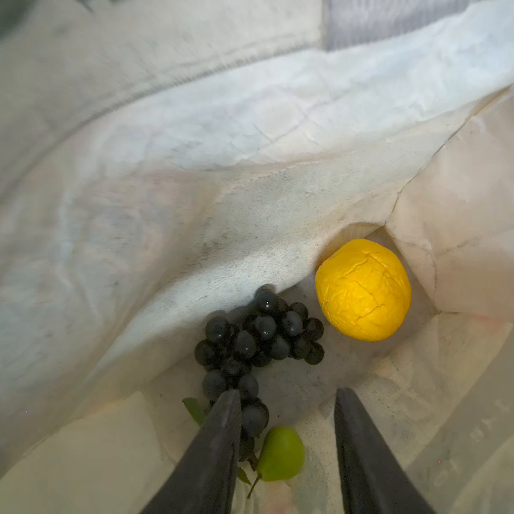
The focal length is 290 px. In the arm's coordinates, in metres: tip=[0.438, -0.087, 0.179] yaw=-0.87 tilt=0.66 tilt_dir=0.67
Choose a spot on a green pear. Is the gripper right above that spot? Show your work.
Green pear: pixel (281, 454)
Going straight down, the gripper lands at: (278, 352)
Gap right in the picture ≈ 0.002 m
Gap up in the picture ≈ -0.070 m
Picture right, in the arm's axes = (cos(yaw), sin(yaw)) = (cos(-0.87), sin(-0.87)) = (0.645, -0.764)
Picture up, in the arm's axes = (-sin(yaw), cos(yaw)) = (0.764, 0.645)
Move = gap right × picture right + gap up × picture up = 0.002 × (0.645, -0.764) + (-0.070) × (0.764, 0.645) = (-0.052, -0.047) m
New position = tip + move = (0.438, -0.087) + (-0.052, -0.047) = (0.386, -0.134) m
Distance to move = √((-0.052)² + (-0.047)²) = 0.070 m
Lined up (within 0.02 m)? 0.070 ≥ 0.02, so no
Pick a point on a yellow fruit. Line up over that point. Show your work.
Yellow fruit: pixel (363, 289)
Going straight down, the gripper lands at: (278, 352)
Gap right in the picture ≈ 0.059 m
Gap up in the picture ≈ 0.042 m
Picture right, in the arm's axes = (cos(yaw), sin(yaw)) = (cos(-0.87), sin(-0.87)) = (0.645, -0.764)
Picture up, in the arm's axes = (-sin(yaw), cos(yaw)) = (0.764, 0.645)
Move = gap right × picture right + gap up × picture up = 0.059 × (0.645, -0.764) + 0.042 × (0.764, 0.645) = (0.070, -0.018) m
New position = tip + move = (0.438, -0.087) + (0.070, -0.018) = (0.508, -0.105) m
Distance to move = √(0.070² + (-0.018)²) = 0.072 m
Already lined up (within 0.02 m)? 0.072 ≥ 0.02, so no
